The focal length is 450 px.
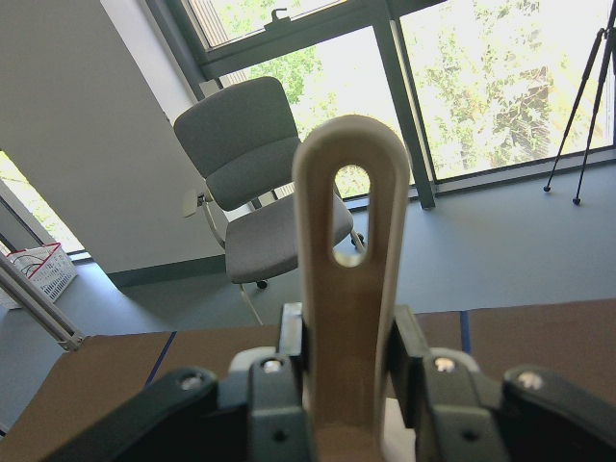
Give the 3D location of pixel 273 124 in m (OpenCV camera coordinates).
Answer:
(-0.128, -0.351, 1.489)

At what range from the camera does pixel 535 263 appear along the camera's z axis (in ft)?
5.276

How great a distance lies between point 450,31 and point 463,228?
819 millimetres

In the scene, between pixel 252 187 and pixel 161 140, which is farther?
pixel 161 140

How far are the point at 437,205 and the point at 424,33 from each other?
2.529ft

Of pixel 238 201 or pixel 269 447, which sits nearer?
pixel 269 447

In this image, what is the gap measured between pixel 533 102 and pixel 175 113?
1.514 meters

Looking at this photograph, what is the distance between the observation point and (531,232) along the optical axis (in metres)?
1.751

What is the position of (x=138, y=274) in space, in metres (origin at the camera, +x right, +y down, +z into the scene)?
(-0.926, 0.241, 2.368)

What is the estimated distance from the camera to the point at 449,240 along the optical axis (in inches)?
74.29

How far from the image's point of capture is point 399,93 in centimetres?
192.1

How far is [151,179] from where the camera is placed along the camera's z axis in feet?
6.240

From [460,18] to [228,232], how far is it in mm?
1255

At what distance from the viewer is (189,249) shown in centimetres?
213.8

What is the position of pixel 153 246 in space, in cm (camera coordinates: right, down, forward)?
(-77.7, 8.5, 218.0)

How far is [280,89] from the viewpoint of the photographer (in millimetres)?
1471

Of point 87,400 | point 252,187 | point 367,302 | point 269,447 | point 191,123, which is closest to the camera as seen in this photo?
point 269,447

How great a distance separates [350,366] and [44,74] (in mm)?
1952

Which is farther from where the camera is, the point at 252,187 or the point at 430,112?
the point at 430,112

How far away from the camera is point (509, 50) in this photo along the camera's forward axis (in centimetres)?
181.9

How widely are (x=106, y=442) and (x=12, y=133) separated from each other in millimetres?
2260

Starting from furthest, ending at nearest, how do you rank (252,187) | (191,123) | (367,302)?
(252,187), (191,123), (367,302)

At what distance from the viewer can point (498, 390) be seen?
10.0 centimetres
